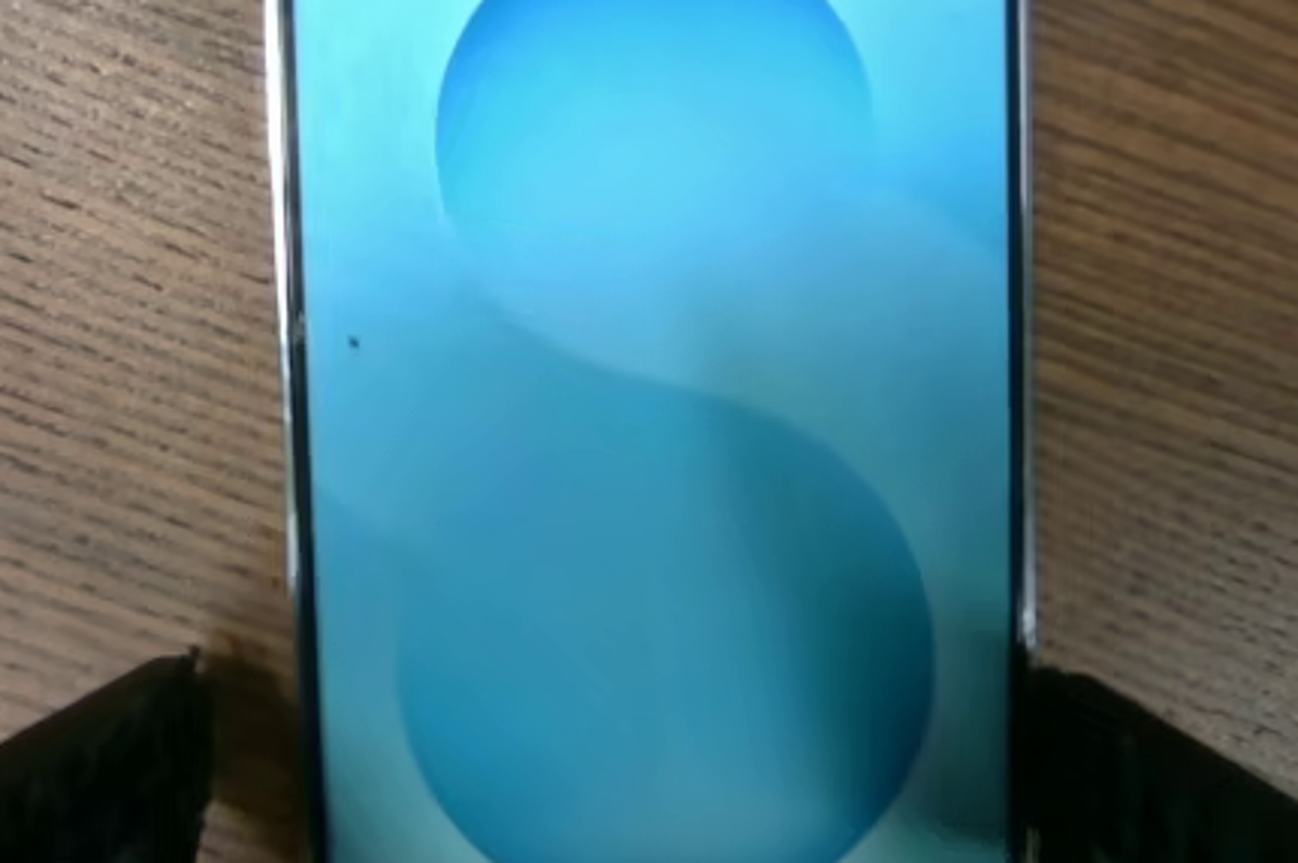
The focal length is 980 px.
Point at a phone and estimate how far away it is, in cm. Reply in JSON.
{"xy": [647, 116], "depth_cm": 8.8}
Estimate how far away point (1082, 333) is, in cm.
10.2
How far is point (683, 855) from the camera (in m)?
0.090
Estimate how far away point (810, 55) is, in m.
0.088
